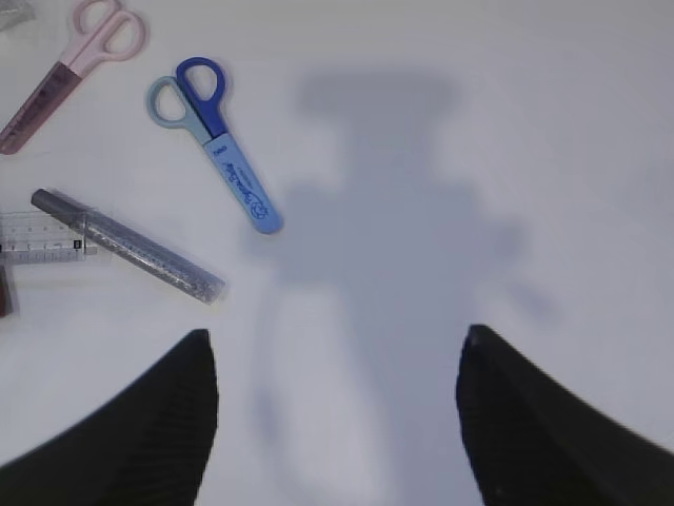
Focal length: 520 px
> How far does the blue scissors located at (216,142) sit from the gripper fingertips?
9.0 in from the fingertips.
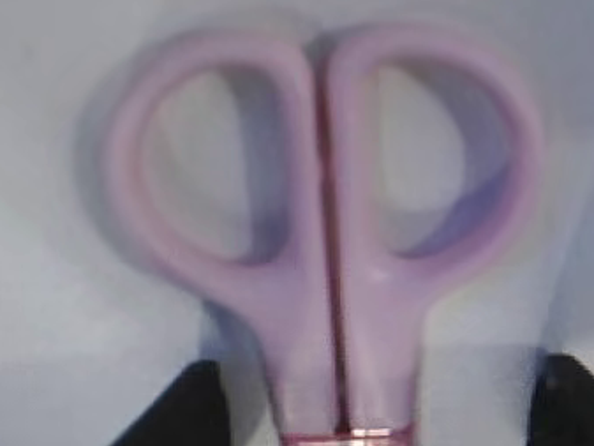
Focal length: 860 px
> How far does the scissors located at (339,261) sit from the gripper fingertips?
0.9 in from the fingertips.
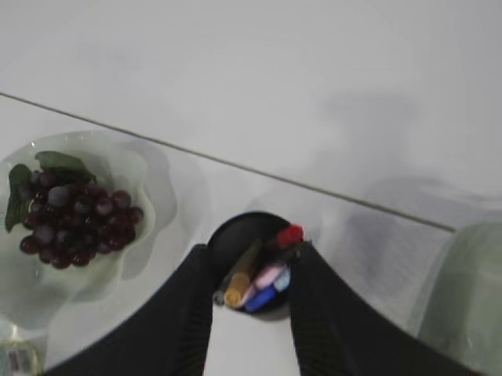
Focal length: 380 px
> How far does the pen holder located at (234,233) sit from the gripper fingertips?
7.9 in from the fingertips.
